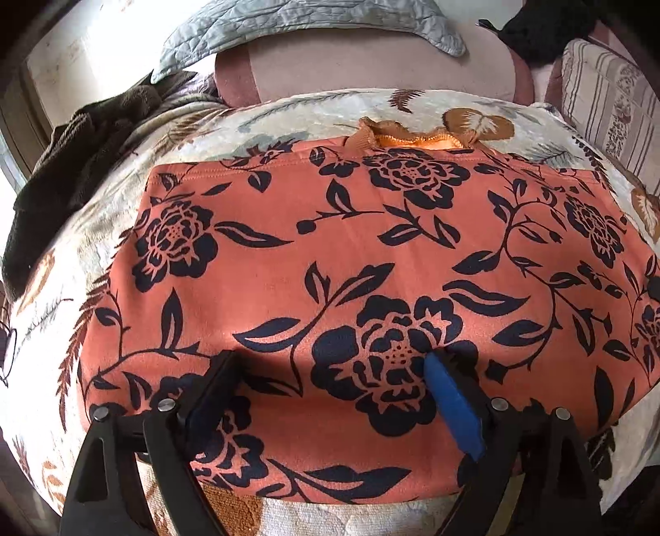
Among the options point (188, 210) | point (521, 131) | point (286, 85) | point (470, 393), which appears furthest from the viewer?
point (286, 85)

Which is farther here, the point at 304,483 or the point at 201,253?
the point at 201,253

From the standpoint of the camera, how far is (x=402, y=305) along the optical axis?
11.1cm

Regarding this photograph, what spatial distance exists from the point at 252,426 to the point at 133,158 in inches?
19.94

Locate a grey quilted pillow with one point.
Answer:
(313, 20)

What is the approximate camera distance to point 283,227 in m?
0.141

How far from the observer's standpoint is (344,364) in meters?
0.101

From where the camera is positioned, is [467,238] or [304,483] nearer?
[304,483]

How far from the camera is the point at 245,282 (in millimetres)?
123

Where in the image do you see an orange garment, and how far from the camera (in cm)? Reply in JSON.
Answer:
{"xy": [371, 256], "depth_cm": 12.6}

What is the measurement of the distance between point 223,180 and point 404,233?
0.142 m

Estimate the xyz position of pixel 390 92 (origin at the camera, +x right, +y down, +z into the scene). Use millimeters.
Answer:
(113, -346, 352)

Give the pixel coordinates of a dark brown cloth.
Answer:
(74,149)

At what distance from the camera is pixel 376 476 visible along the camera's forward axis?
7.5cm

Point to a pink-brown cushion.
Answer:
(371, 66)

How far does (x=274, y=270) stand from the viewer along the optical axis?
0.412ft

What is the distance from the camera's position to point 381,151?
0.591 feet

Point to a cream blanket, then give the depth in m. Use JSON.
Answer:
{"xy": [288, 111], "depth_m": 0.322}

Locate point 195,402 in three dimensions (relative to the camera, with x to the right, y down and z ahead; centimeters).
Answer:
(-4.4, 4.0, 6.9)

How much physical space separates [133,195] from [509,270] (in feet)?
1.279

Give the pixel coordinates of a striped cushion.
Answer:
[610, 95]

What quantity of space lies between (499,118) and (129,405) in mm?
552

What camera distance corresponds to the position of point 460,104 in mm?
317
